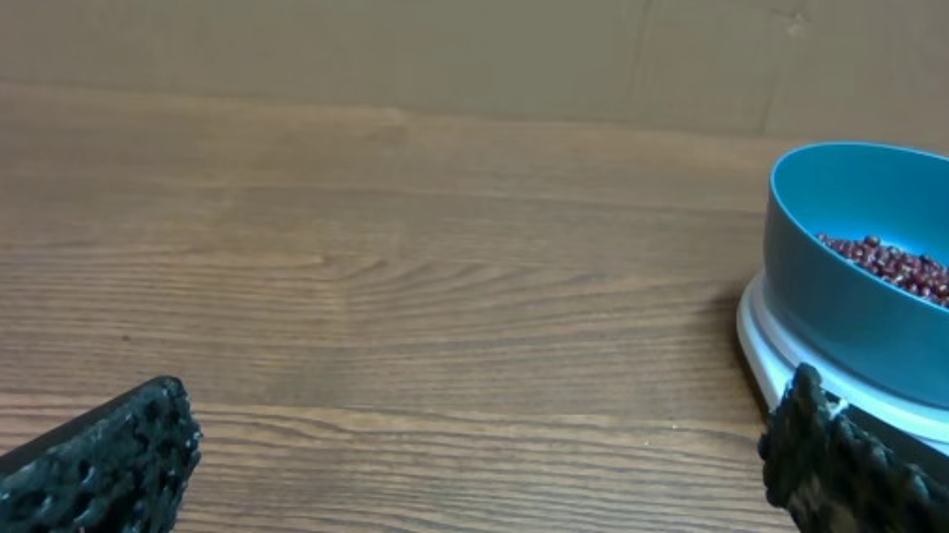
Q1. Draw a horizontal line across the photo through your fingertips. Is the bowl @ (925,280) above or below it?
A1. above

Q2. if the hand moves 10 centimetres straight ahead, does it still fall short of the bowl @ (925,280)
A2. yes

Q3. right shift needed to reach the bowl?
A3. yes

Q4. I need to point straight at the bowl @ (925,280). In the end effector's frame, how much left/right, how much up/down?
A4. 22.9 centimetres right; 10.9 centimetres down

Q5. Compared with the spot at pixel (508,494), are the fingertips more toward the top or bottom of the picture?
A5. top

